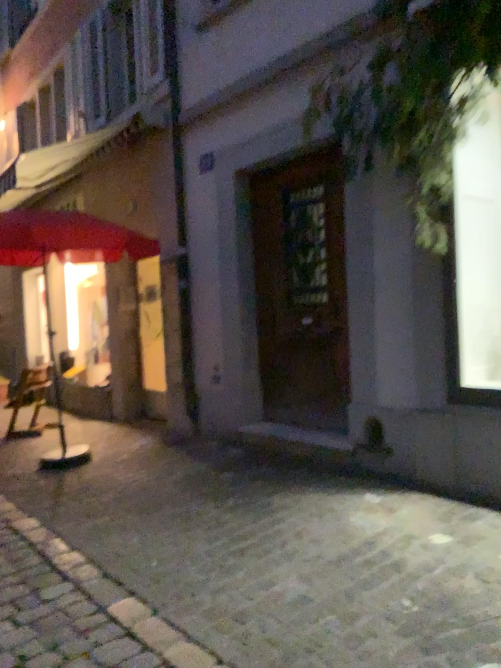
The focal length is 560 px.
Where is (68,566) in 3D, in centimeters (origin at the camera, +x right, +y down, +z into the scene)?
(-93, 122, 285)

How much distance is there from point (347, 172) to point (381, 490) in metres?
2.10

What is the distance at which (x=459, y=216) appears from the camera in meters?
3.68

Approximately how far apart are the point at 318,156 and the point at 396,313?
1.53m

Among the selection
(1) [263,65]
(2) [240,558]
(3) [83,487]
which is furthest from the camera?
(1) [263,65]

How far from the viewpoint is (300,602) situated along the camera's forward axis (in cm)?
234

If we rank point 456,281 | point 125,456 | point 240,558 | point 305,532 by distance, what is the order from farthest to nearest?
point 125,456
point 456,281
point 305,532
point 240,558

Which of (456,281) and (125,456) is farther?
(125,456)

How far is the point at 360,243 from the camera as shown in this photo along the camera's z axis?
3830mm

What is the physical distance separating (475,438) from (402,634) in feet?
4.90

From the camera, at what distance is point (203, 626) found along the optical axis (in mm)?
2240

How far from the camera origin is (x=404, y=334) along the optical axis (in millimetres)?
3607

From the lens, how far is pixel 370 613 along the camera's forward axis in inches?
87.5

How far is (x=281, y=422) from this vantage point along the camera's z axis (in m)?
4.79

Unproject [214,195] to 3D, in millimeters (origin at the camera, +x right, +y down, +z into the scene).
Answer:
(-316, -1169, 4996)

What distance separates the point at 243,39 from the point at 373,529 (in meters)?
3.98

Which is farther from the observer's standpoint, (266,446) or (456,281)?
(266,446)

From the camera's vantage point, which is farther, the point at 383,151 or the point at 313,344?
the point at 313,344

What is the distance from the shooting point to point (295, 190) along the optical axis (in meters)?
4.60

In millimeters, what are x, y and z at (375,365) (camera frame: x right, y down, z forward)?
(856, 262, 3791)

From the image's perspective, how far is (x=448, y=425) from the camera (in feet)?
11.2

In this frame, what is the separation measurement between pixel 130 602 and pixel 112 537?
2.38 ft

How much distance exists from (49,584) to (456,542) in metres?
1.97
